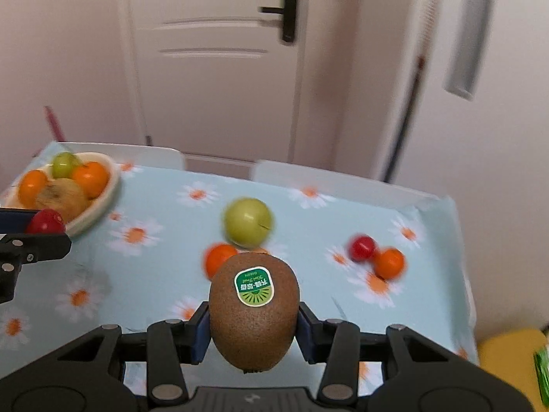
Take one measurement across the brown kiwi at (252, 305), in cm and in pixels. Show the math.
Physical size ≈ 5.8 cm
Edge pixels: (243, 372), (261, 252)
Apparent size = √((261 − 243)² + (372 − 252)²) = 121 px
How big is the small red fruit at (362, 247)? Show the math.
Physical size ≈ 3.2 cm
Edge pixels: (362, 234), (362, 263)
Apparent size = 263 − 234 = 29 px
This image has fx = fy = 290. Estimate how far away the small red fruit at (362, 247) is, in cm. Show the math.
Depth = focal length × physical size ÷ apparent size = 290 × 3.2 ÷ 29 = 32.0 cm
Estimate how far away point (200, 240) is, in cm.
33.4
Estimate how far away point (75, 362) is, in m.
0.061
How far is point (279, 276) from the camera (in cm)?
12.9
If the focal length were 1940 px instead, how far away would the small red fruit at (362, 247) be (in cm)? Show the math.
Depth = focal length × physical size ÷ apparent size = 1940 × 3.2 ÷ 29 = 214.1 cm
